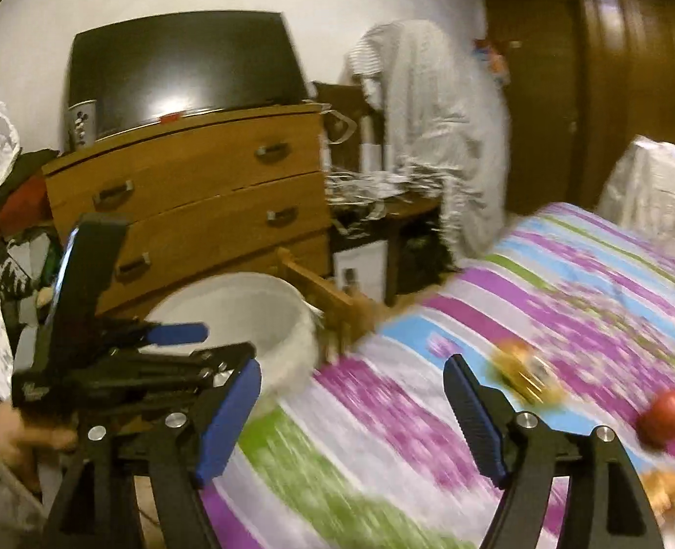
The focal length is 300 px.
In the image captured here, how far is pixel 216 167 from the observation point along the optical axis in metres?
0.659

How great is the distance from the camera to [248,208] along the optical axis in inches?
29.67

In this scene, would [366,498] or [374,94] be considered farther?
[374,94]

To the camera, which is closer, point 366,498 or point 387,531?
point 387,531

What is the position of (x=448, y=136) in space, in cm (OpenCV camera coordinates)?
(47.8, -60.8, 114.7)

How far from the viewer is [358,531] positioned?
16.0 cm

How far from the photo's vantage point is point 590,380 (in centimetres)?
26.4

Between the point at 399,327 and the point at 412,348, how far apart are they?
4.8cm

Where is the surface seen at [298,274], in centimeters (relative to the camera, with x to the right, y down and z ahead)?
(-6.4, 0.0, 50.0)

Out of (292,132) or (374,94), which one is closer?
(292,132)

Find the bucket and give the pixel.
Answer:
(255, 318)

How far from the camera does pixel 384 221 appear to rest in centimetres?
107.7

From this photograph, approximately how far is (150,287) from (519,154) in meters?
2.618

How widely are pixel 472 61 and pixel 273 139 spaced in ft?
5.110

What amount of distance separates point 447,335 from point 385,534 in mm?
257

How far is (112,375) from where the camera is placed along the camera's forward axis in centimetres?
10.6

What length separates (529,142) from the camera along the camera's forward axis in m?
1.912

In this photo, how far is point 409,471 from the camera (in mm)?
208

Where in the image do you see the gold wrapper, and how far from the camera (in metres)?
(523,372), 0.263 metres
